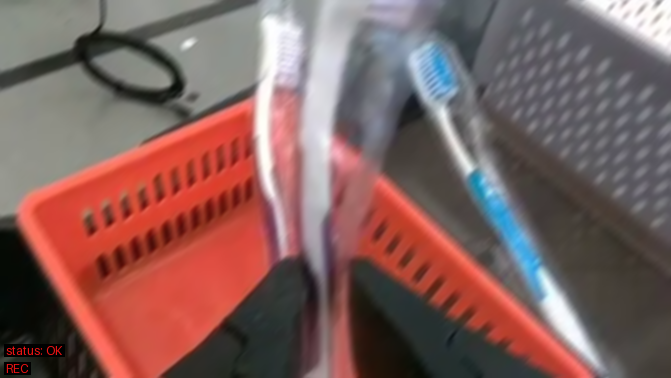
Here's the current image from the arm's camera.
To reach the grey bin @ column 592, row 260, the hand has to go right.
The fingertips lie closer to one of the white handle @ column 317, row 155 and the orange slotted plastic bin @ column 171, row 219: the white handle.
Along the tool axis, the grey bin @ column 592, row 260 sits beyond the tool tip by 12.9 cm.
